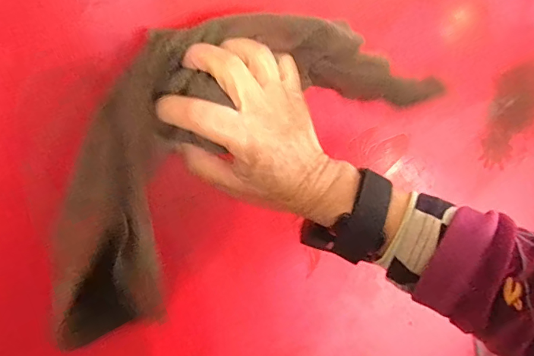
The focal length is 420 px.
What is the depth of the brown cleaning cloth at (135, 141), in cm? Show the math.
Endpoints: (53, 331), (389, 65)
Real span ≈ 29.5 cm
Span in the image = √((389 - 53)² + (331 - 65)²) = 429 px
Distance = focal length · real span / span in the image = 420 · 29.5 / 429 = 28.9 cm
